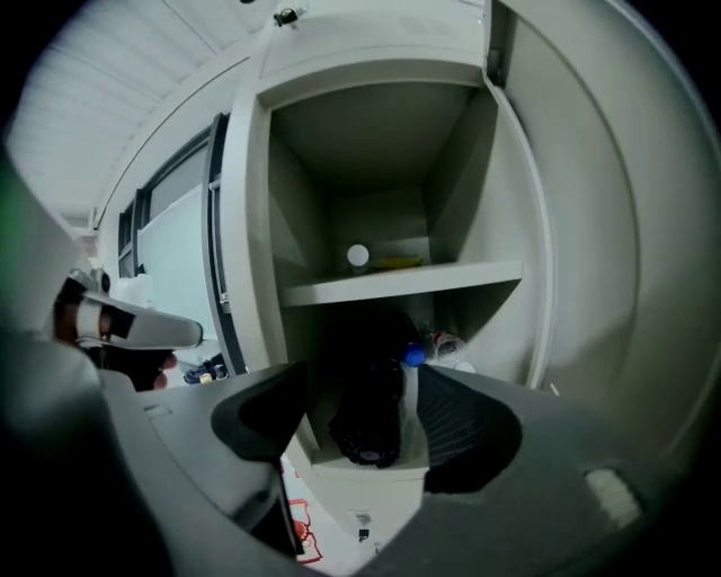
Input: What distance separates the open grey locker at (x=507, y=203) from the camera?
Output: roughly 15.0 centimeters
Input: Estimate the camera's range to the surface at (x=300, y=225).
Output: roughly 26.9 centimeters
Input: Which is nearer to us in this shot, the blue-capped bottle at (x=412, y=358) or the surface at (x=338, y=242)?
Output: the blue-capped bottle at (x=412, y=358)
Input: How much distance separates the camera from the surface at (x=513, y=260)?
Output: roughly 15.9 centimeters
